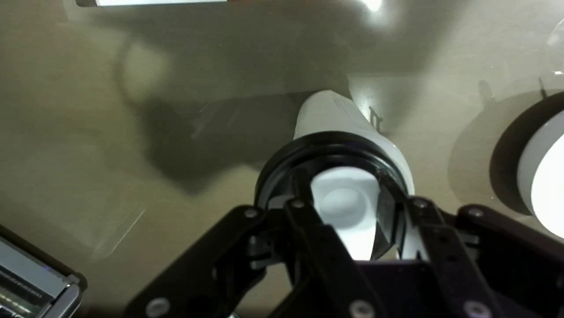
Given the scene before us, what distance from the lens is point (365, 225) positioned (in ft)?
0.56

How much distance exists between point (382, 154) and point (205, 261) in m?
0.12

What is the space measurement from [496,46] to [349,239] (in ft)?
0.99

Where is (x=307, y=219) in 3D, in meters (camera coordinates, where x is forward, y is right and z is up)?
(0.117, 0.008, -0.022)

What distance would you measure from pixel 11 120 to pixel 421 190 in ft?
1.74

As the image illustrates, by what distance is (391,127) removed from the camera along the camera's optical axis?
38.3 cm

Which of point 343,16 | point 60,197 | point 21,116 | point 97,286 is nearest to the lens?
point 343,16

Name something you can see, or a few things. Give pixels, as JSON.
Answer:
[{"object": "bottle", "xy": [328, 112]}]

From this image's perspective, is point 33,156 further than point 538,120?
Yes

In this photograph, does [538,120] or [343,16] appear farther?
[538,120]

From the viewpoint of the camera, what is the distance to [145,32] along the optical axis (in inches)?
14.04

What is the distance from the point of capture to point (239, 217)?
11.6cm

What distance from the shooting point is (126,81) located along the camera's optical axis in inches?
14.97

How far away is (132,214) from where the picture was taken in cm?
45.7

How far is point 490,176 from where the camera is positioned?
402 millimetres

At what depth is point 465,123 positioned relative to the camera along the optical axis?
1.234ft

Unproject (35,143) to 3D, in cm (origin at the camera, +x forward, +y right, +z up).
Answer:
(42.1, -32.3, 2.1)

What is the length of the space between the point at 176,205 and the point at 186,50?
0.21m
